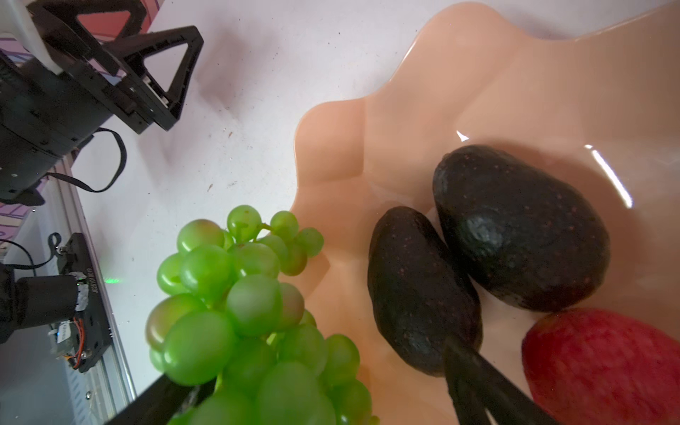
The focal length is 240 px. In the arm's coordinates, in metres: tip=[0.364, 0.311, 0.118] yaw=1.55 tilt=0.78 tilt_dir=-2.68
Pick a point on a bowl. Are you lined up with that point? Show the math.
Bowl: at (404, 110)
Going straight down, the gripper lands at: (368, 316)
Error right in the picture ~ 0.030 m
Error up in the picture ~ 0.122 m
Picture right, in the arm's axes = (cos(yaw), sin(yaw)) = (cos(1.55), sin(1.55)) = (0.021, 1.000)
Picture up, in the arm's axes = (-sin(yaw), cos(yaw)) = (-1.000, 0.021)
Move = error right * picture right + error up * picture up = 0.030 * (0.021, 1.000) + 0.122 * (-1.000, 0.021) = (-0.121, 0.033) m
Goal = tip + move = (0.364, 0.311) + (-0.121, 0.033) = (0.243, 0.344) m
Length of the move = sqrt((-0.121)**2 + 0.033**2) = 0.125 m
Lined up (within 0.02 m)? 0.125 >= 0.02, so no
